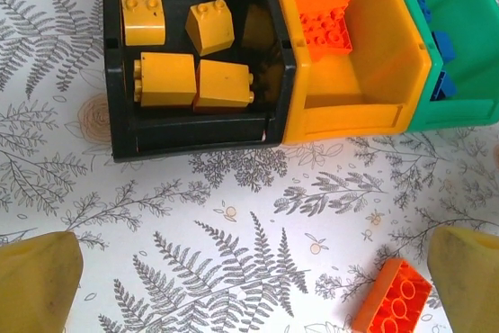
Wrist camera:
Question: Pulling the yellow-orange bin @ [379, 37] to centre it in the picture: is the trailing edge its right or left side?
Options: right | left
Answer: right

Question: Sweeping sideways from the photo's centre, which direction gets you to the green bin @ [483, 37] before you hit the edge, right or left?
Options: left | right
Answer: right

